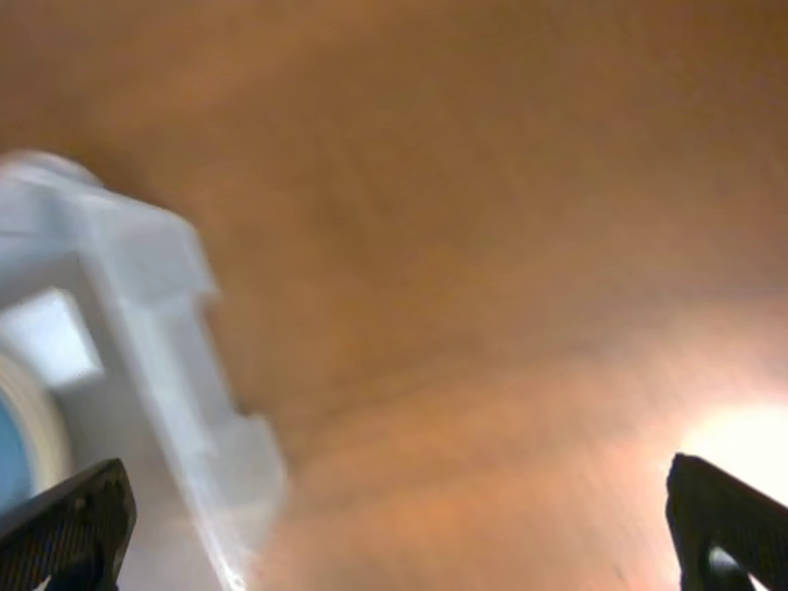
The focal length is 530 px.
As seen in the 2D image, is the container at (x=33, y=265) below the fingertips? No.
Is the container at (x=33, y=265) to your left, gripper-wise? Yes.
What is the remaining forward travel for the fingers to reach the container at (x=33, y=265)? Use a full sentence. Depth-wise, along the approach, the container at (x=33, y=265) lies in front of the fingers by 0.320 meters.
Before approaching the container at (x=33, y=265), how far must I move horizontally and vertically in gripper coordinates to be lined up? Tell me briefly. The gripper should go 0.286 meters left and 0.084 meters down.
